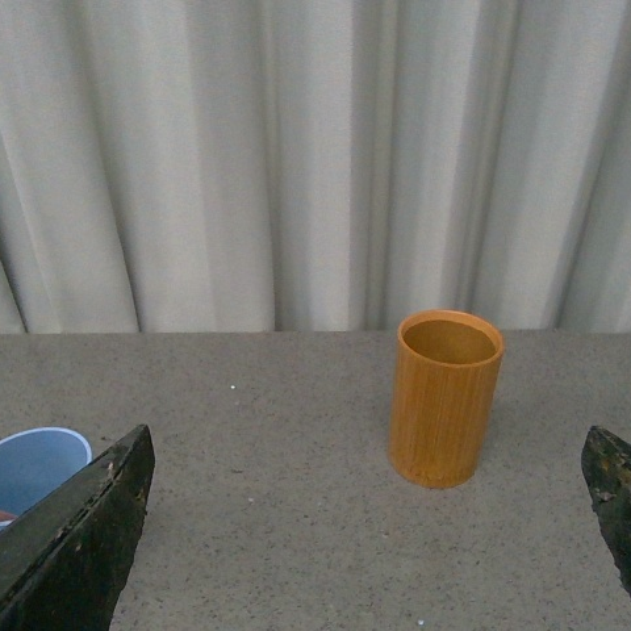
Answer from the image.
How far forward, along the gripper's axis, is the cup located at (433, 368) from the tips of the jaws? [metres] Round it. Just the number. 0.23
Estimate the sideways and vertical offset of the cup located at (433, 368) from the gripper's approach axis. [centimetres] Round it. 8 right, 15 down
